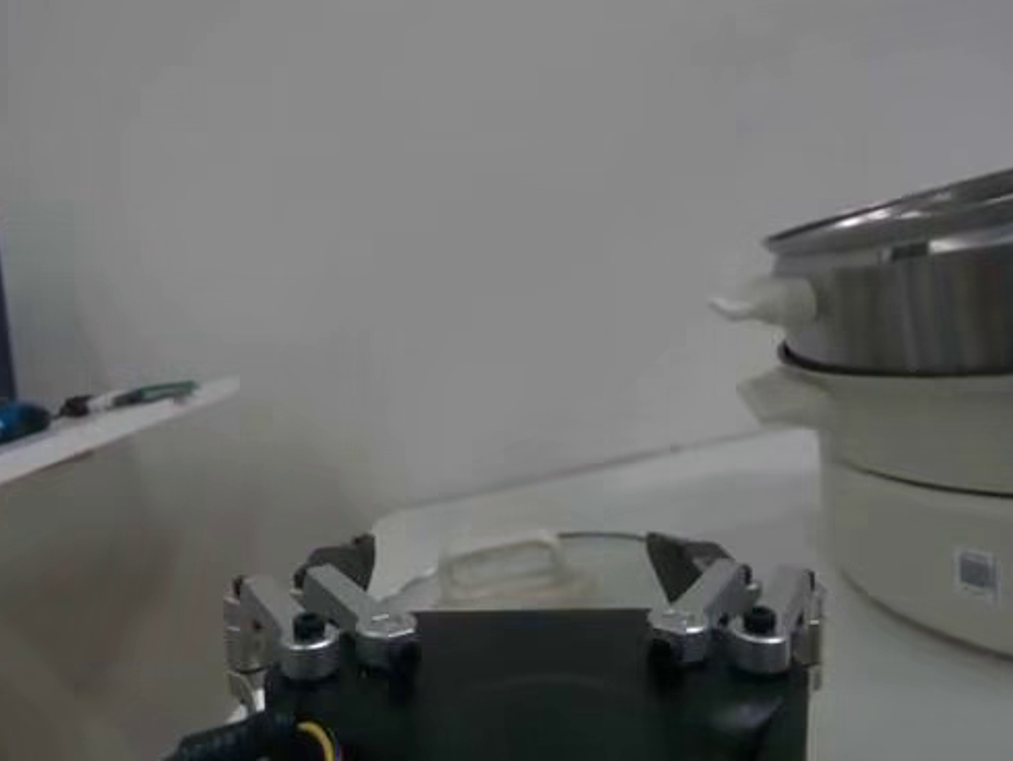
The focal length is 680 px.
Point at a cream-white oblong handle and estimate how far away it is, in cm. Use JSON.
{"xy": [772, 300], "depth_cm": 37.1}
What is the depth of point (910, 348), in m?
0.314
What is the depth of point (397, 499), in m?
0.833
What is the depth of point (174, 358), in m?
0.838
